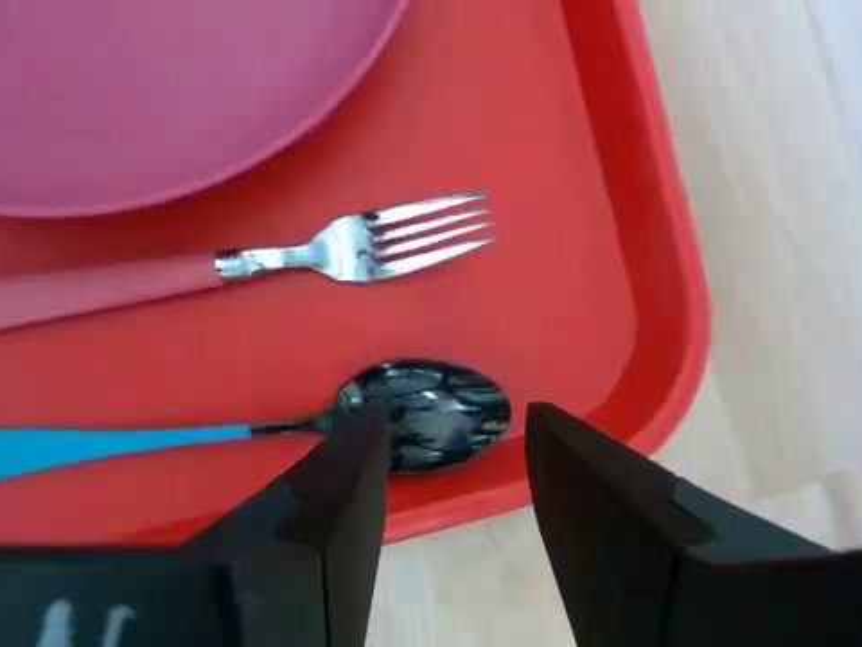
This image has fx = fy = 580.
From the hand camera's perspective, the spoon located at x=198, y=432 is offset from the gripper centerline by 55 mm down.
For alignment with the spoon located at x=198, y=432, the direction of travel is left.
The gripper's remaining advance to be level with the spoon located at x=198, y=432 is 87 mm.
